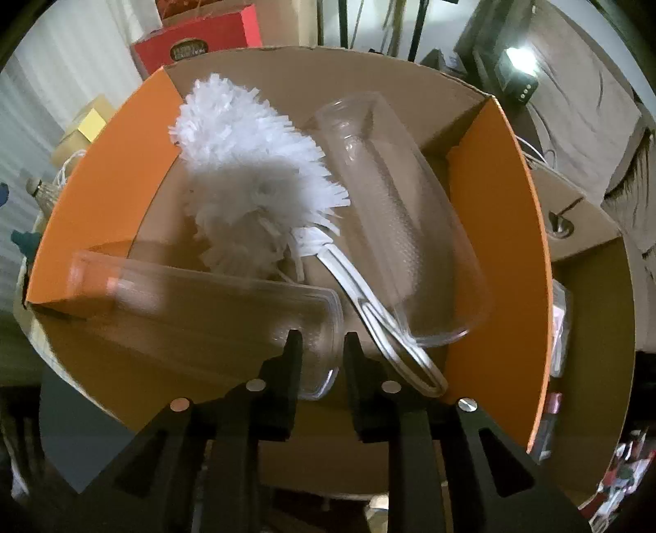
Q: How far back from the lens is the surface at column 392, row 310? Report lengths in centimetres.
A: 17.1 centimeters.
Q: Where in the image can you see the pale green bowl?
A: Not found.
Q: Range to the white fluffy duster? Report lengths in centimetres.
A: 13.7 centimeters.
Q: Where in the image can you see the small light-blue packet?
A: Can't see any small light-blue packet.
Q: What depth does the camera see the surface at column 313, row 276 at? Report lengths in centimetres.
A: 17.8 centimeters.
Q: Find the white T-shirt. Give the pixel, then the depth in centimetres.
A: White T-shirt not found.
